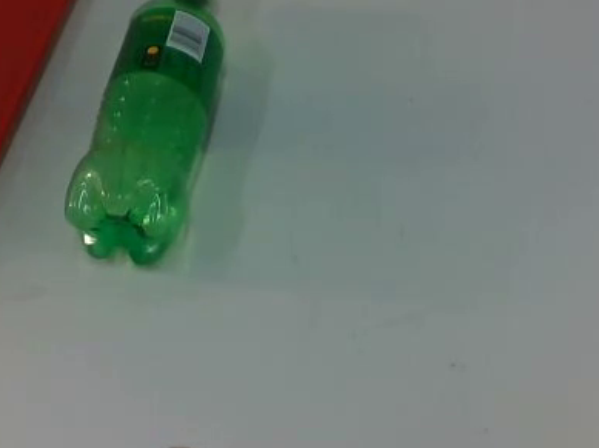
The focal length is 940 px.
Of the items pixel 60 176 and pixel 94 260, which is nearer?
pixel 94 260

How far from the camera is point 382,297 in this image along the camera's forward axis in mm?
491

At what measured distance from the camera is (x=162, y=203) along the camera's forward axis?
0.484 m

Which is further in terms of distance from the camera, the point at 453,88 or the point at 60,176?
the point at 453,88

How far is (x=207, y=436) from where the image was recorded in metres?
0.435

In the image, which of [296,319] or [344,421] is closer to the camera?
[344,421]

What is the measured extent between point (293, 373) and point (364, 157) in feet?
0.517

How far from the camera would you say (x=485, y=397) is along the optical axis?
451 millimetres

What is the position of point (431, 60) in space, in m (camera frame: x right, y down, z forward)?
(0.085, -0.106, 0.621)

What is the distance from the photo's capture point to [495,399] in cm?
45.1

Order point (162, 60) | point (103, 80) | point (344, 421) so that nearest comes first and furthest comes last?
point (344, 421) < point (162, 60) < point (103, 80)

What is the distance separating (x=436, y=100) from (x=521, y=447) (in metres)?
0.241

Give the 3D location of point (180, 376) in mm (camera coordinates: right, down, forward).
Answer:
(-58, 75, 457)

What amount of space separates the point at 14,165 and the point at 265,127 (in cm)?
15.3

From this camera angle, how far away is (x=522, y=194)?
541mm

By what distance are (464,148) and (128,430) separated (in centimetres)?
26.2

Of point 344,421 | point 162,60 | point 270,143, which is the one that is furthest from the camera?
point 270,143

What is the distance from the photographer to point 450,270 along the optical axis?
503 millimetres

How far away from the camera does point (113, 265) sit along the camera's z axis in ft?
1.653

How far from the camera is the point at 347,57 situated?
2.046 feet

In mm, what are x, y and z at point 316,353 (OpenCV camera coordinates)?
(8, 65, 467)

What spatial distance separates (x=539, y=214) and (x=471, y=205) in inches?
1.44

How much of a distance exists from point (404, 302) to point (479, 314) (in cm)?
3.8
